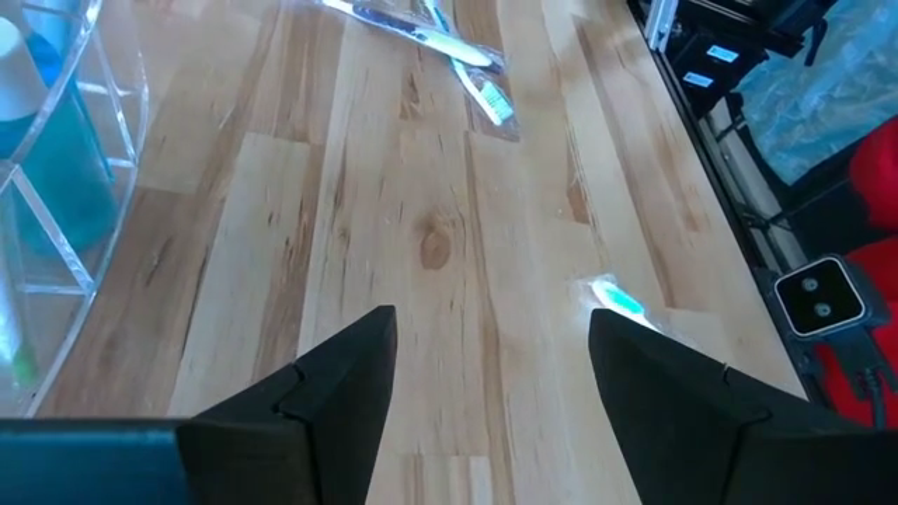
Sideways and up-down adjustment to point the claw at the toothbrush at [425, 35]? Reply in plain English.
Move 0.031 m left and 0.095 m up.
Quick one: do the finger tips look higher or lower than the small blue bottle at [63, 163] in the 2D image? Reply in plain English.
In the 2D image, the finger tips appear lower than the small blue bottle at [63, 163].
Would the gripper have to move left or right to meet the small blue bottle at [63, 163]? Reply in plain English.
Left.
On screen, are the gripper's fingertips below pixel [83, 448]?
No.
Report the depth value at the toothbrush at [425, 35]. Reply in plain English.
The toothbrush at [425, 35] sits about 0.336 m away.
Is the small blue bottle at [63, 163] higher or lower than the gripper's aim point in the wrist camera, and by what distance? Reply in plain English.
Just 0.031 m up.
